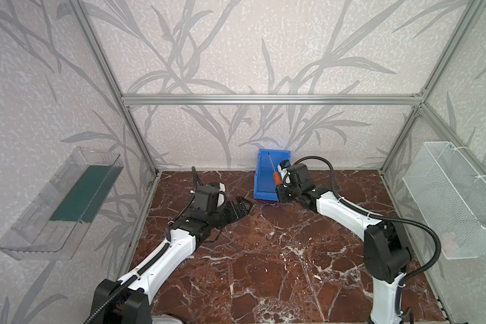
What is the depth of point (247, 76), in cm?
91.4
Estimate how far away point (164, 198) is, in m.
1.12
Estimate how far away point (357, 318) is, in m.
0.81
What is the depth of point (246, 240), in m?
0.99
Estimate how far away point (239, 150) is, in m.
1.19
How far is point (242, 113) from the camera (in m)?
1.03
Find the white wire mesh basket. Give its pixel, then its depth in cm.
(473, 226), 62.3 cm
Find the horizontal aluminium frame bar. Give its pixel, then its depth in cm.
(126, 99), 95.5 cm
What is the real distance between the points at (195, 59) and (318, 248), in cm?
84.7
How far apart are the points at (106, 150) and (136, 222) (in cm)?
34.9
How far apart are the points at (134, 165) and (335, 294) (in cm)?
99.8
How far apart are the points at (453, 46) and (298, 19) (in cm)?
52.7
